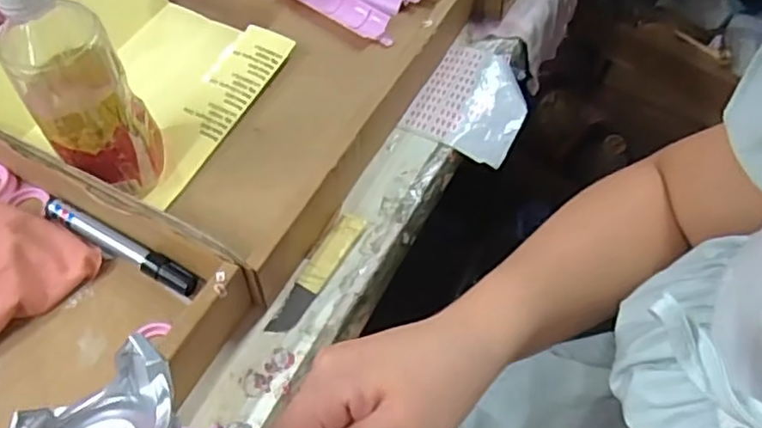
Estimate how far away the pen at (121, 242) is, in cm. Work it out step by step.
Opposite edges: (44, 205), (198, 289)
Real span across the view ≈ 12.5 cm
Span in pixels = √((198 − 44)² + (289 − 205)²) = 175 px
Focal length ≈ 640 px
Depth = focal length × real span ÷ span in pixels = 640 × 12.5 ÷ 175 = 45.7 cm
